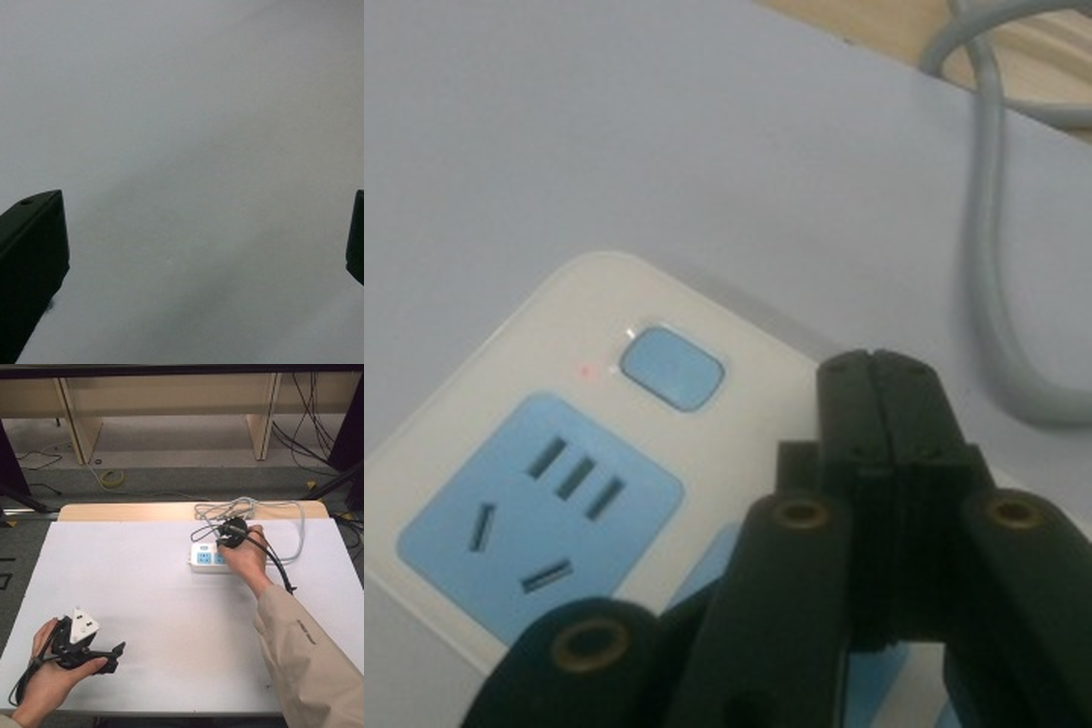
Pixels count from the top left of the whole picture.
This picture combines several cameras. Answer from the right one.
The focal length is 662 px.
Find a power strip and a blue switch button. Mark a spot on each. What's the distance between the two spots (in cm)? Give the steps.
Power strip: at (435, 471), depth: about 10.9 cm
Blue switch button: at (672, 365), depth: about 11.9 cm
Offset across the image: about 4.1 cm
Depth offset = 11.9 - 10.9 = 1.0 cm
Total distance = sqrt(offset across the image^2 + depth offset^2) = sqrt(4.1^2 + 1.0^2) = 4.2 cm
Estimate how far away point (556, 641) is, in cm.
5.5
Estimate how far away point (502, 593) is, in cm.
10.1
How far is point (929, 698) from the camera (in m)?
0.079
